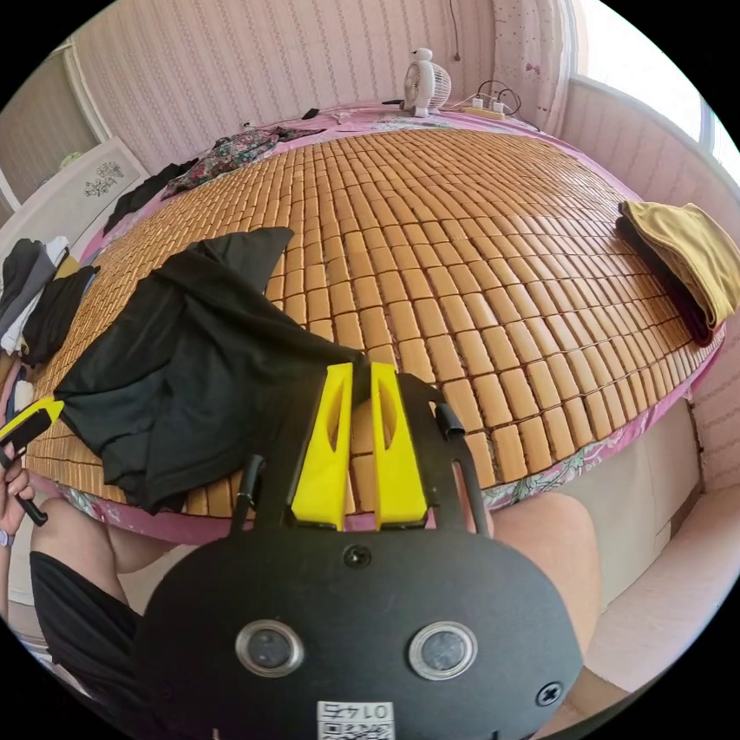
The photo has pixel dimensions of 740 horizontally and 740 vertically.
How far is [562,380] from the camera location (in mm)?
189

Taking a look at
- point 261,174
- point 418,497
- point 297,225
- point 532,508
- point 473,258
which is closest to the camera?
point 418,497

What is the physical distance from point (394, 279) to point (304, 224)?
20.2cm

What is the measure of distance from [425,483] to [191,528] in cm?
25.1

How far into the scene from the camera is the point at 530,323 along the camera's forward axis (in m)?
0.216

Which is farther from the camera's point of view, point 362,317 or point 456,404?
point 362,317

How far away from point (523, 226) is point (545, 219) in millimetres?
68

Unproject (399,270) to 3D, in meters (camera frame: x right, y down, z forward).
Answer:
(0.034, -0.112, 0.260)

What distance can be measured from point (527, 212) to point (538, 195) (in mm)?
102

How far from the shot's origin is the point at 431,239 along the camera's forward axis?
11.10 inches

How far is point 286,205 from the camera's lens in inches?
15.03

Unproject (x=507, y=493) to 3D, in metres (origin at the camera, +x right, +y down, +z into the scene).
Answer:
(0.124, 0.109, 0.182)

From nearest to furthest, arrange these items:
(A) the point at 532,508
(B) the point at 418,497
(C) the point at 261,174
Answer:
1. (B) the point at 418,497
2. (A) the point at 532,508
3. (C) the point at 261,174

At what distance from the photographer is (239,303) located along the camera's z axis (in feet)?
0.749

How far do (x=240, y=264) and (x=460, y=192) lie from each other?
370 mm

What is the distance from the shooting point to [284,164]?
508 millimetres

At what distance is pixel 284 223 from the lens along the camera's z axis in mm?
346

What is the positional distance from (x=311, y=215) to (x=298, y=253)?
111 millimetres

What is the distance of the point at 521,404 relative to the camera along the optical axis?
185mm

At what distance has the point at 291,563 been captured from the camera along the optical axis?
0.136ft

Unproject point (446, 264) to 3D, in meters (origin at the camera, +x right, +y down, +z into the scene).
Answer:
(0.090, -0.122, 0.259)

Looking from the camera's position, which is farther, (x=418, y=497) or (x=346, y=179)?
(x=346, y=179)

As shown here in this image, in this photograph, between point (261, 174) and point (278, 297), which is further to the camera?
point (261, 174)
